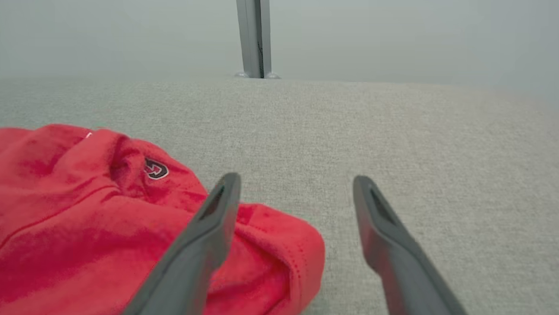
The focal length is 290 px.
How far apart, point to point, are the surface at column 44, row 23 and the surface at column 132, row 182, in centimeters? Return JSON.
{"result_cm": 71.5}
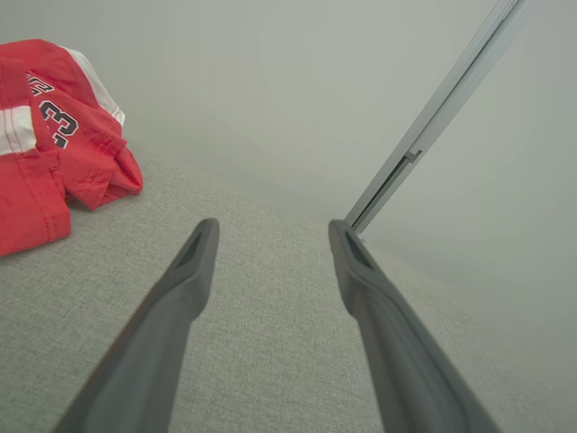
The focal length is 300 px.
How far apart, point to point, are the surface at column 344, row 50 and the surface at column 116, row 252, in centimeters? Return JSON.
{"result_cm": 58.1}
